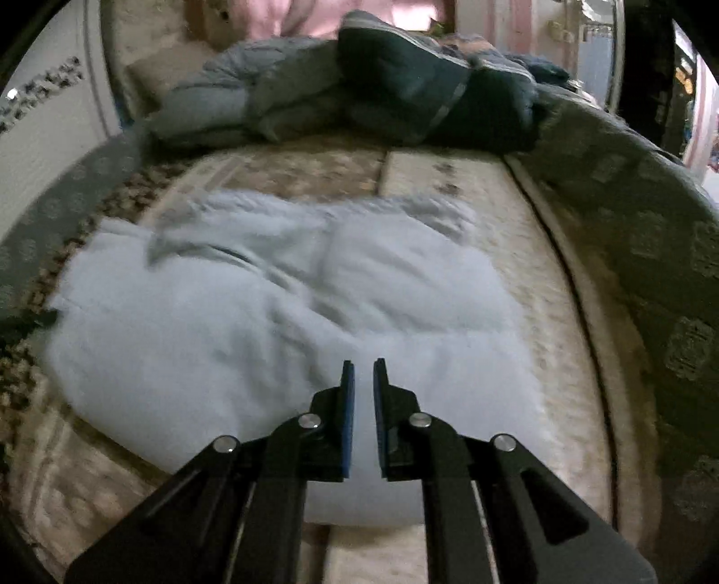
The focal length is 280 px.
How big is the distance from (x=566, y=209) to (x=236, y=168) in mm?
788

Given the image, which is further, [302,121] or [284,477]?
[302,121]

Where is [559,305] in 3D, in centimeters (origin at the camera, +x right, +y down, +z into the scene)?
(26.5, 1.3, 29.9)

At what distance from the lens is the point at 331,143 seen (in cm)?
66.5

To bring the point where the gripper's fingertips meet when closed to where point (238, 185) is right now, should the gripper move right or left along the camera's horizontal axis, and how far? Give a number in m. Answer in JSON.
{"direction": "left", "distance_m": 0.281}

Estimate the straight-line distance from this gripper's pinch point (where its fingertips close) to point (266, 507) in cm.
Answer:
9.0

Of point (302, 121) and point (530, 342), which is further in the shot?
point (302, 121)

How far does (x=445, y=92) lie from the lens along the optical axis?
52.4cm

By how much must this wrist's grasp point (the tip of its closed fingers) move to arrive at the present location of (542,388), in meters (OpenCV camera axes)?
(0.196, 0.063, 0.111)

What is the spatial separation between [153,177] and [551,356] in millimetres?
1169

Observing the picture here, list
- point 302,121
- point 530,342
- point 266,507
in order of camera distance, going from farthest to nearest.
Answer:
point 302,121
point 530,342
point 266,507

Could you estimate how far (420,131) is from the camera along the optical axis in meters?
0.600

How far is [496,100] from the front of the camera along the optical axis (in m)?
0.508

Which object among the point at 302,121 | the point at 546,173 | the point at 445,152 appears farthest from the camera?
the point at 302,121

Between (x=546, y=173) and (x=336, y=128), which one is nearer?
(x=546, y=173)

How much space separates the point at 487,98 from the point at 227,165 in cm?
72.6

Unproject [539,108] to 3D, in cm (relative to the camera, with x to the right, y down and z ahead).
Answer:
(48.8, -50.8, 50.2)

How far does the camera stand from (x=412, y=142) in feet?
2.060

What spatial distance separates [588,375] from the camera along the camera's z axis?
0.233m

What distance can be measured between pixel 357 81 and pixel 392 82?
12.1 cm

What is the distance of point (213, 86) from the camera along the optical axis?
68.7cm

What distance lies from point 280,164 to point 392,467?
0.685m

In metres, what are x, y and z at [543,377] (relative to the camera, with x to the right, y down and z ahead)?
(0.203, 0.090, 0.248)

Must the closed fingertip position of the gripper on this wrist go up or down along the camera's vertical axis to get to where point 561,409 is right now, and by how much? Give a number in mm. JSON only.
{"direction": "down", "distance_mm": 85}

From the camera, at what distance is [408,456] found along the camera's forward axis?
64 mm

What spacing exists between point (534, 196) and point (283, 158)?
0.593m

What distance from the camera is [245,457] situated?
6.1 centimetres
